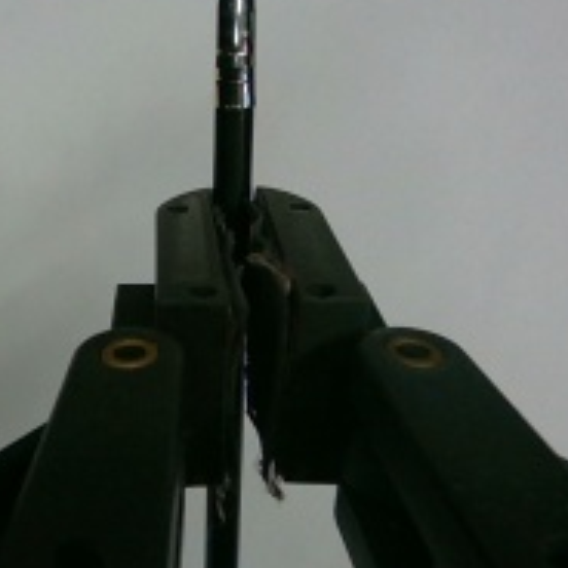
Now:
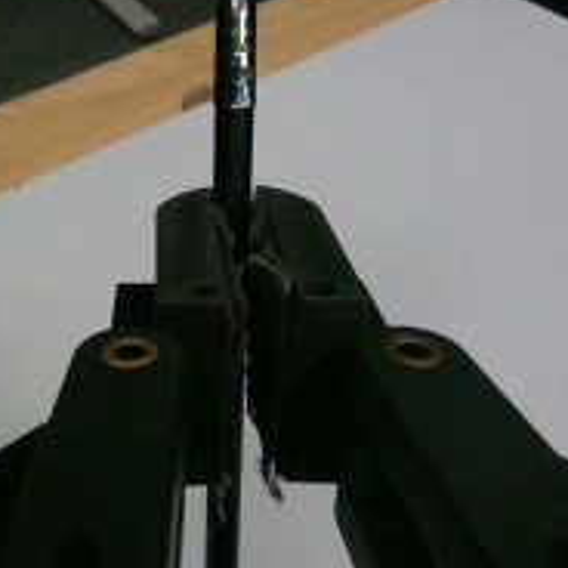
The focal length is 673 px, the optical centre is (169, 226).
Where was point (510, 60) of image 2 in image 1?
out of view
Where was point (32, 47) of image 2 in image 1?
out of view
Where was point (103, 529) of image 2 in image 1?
on the gripper
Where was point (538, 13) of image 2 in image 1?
out of view
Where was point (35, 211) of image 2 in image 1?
out of view
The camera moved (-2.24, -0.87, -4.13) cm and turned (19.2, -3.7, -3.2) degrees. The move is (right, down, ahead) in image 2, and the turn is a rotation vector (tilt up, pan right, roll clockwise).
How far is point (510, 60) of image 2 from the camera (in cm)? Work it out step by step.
Match in image 1: out of view, so can't triangulate
Depth ~ 44.8 cm
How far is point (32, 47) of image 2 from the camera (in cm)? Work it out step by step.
Match in image 1: out of view, so can't triangulate
Depth ~ 157.5 cm
